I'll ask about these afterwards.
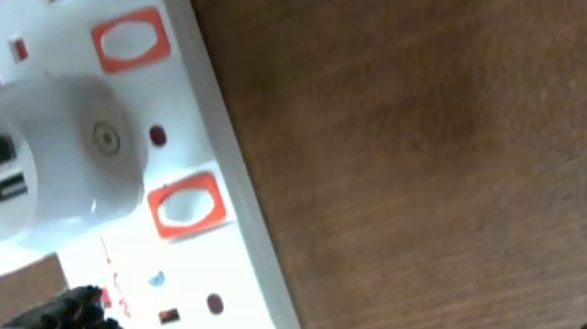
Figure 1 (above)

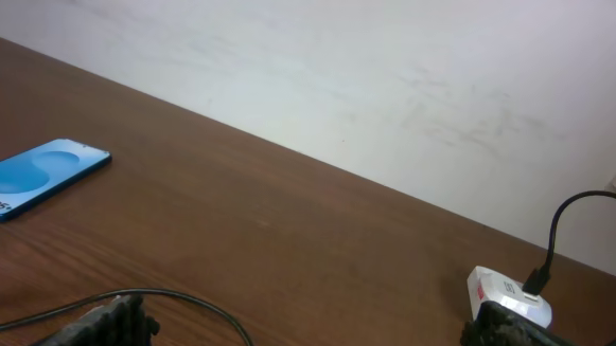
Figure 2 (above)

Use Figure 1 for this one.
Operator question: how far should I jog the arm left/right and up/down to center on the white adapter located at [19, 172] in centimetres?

Getting the TCP in line with the white adapter located at [19, 172] takes 8.4 cm to the left and 0.9 cm up.

